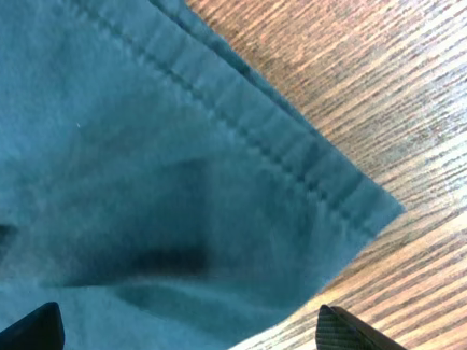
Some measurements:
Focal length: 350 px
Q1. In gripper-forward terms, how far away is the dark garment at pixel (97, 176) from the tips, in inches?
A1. around 0.8 inches

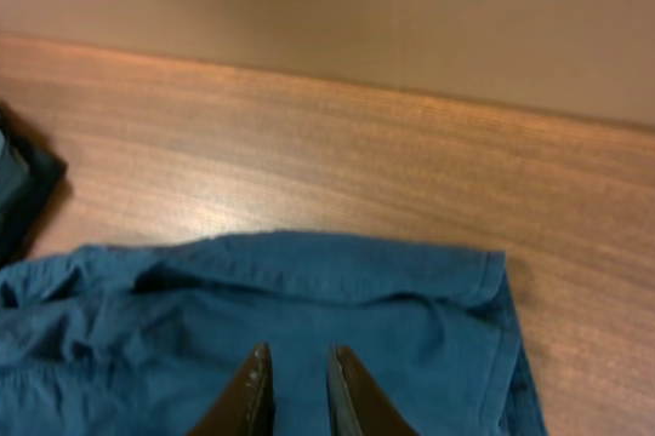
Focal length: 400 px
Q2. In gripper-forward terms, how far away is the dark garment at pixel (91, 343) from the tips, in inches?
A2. around 5.7 inches

